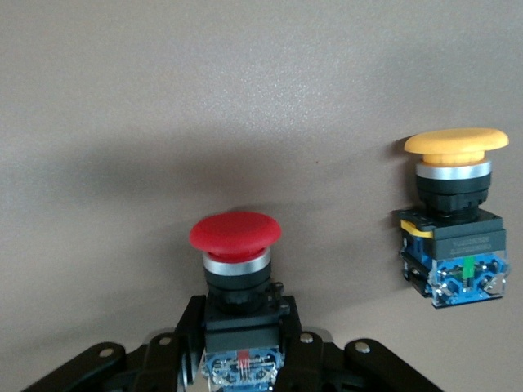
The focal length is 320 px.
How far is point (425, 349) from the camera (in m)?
0.177
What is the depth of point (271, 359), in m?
0.136
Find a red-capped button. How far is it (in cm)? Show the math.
Position in the image: (234, 236)
Endpoints: (189, 237), (279, 237)
Span in the image = 279 - 189 = 90 px
True span ≈ 3.6 cm
Depth = focal length * true span / span in the image = 320 * 3.6 / 90 = 12.8 cm
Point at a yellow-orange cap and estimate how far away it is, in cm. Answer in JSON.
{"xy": [458, 146], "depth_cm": 12.5}
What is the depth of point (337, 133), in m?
0.150
